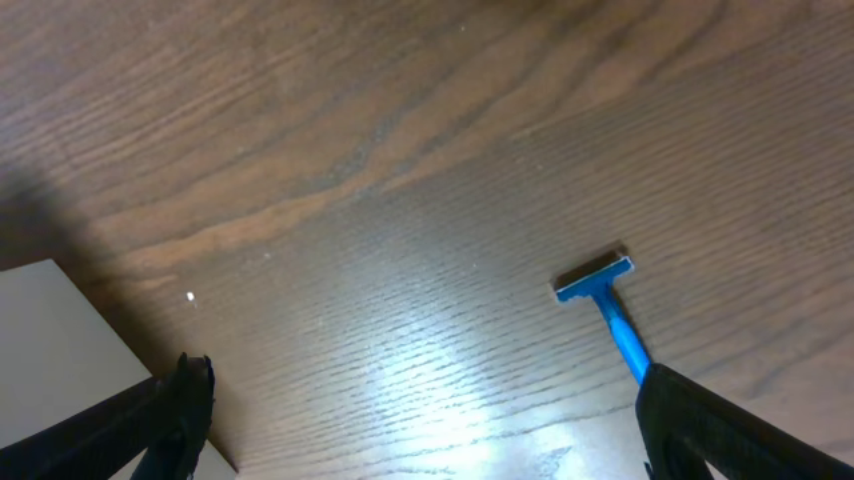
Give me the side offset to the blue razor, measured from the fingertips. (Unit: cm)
Right 8.8 centimetres.

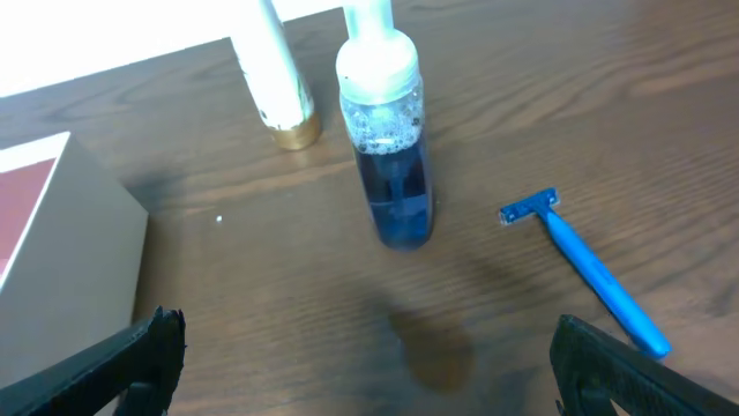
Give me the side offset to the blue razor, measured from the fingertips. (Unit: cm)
Right 14.0 centimetres.

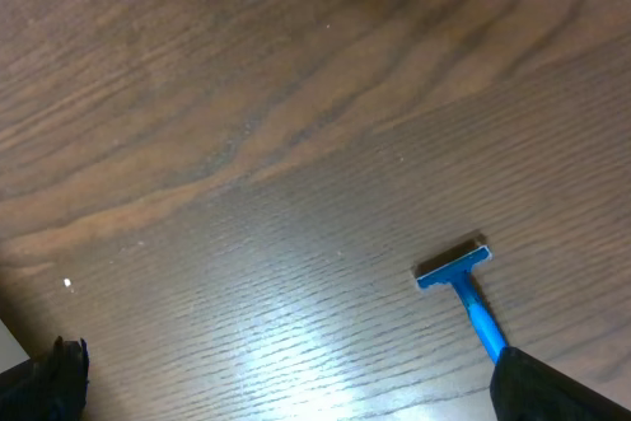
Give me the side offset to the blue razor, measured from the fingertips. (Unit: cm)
Right 8.8 centimetres.

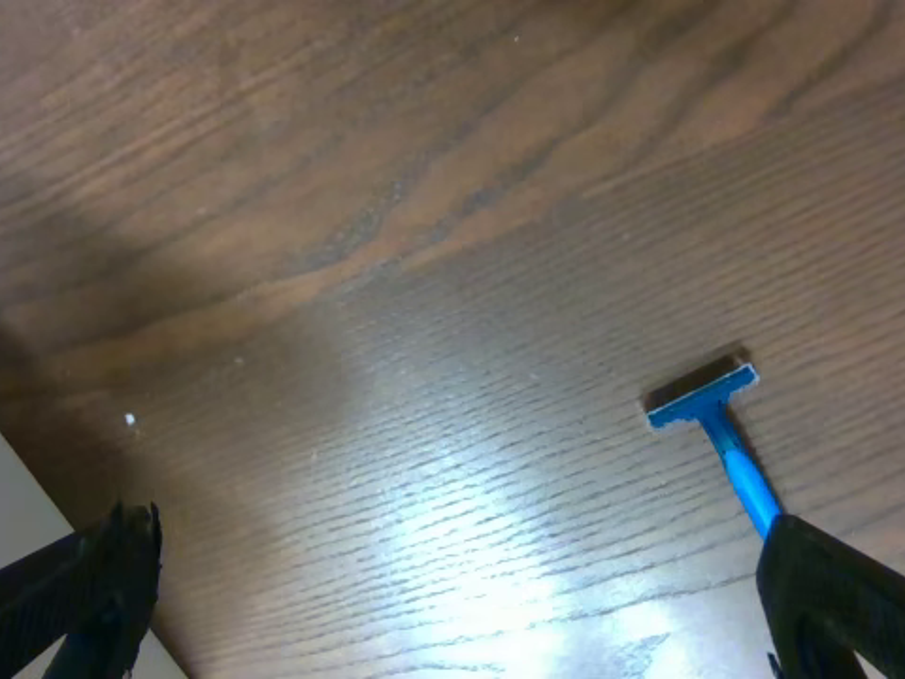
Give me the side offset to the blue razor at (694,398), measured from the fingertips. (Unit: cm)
Right 8.8 centimetres.

